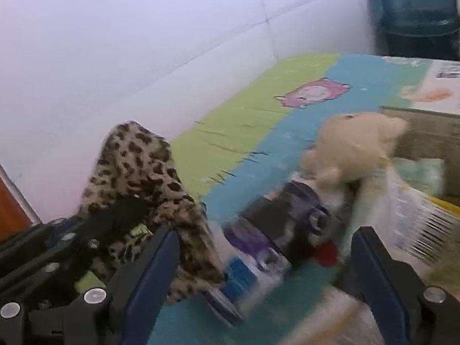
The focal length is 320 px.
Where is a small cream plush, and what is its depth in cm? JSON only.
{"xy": [358, 143], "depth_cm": 17.0}
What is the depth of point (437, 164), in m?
0.175
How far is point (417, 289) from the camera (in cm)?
7.5
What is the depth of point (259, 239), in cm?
17.3
